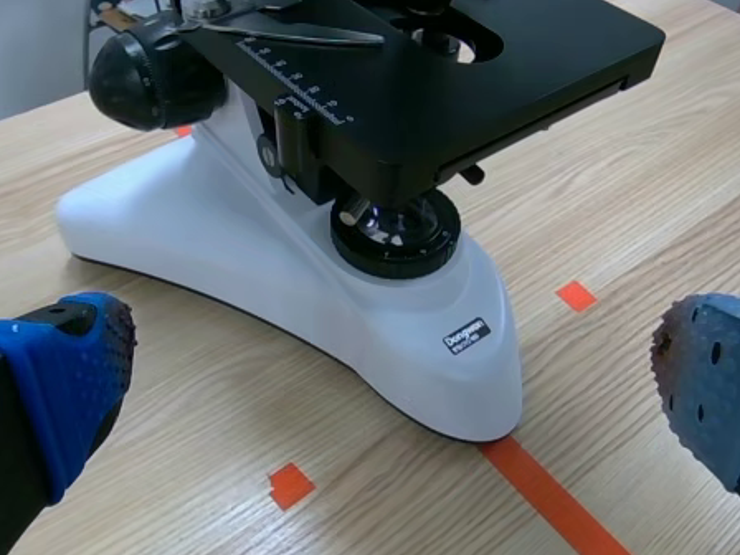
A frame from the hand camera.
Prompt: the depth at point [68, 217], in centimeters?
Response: 38.8 centimeters

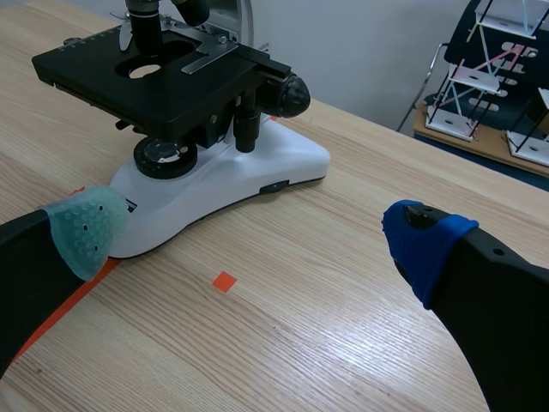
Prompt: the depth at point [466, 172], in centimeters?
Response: 52.9 centimeters

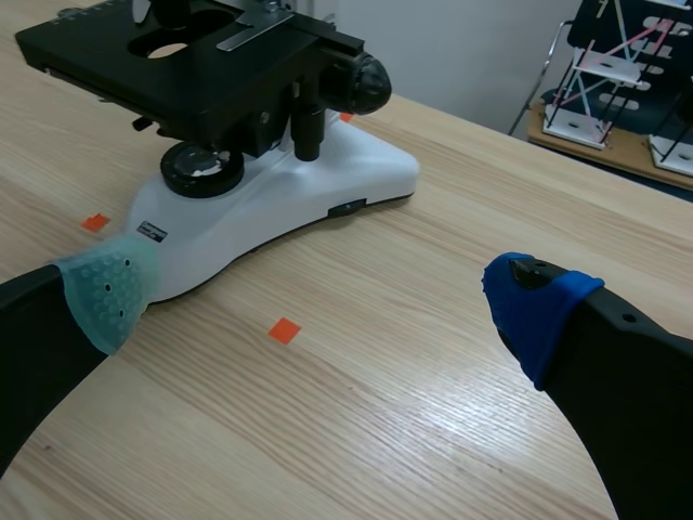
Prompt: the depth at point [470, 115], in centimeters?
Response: 147.6 centimeters

